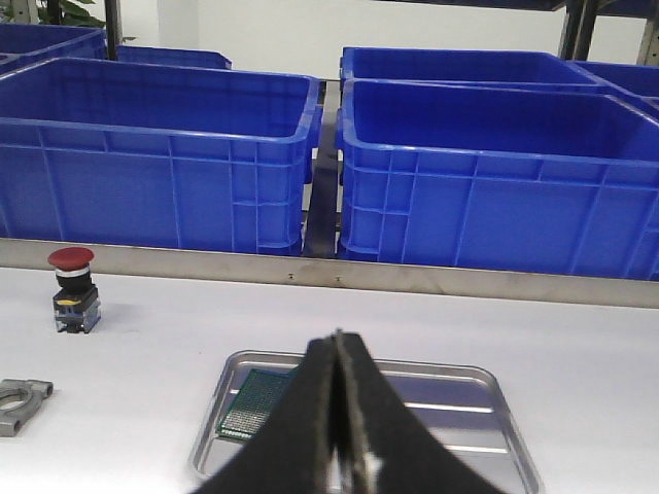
Input: Under 41 inches from the camera, the spot at (460, 154)? (yes/no)
Output: yes
Input: Which one's further back, the spot at (647, 376) or the spot at (170, 222)?
Output: spot at (170, 222)
Input: Which lies at a shorter distance from the camera: the spot at (244, 216) or the spot at (449, 435)?
Output: spot at (449, 435)
Input: Depth of the spot at (434, 206) from the viewer in inches? Roughly is fine. Number only.
Output: 22
Input: Q: distance between the spot at (170, 222) and the spot at (449, 435) in inches? Roughly is fine. Number only.
Output: 15
Input: depth of the spot at (386, 312)
Measure in inches. Roughly is fine. Number only.
Output: 22
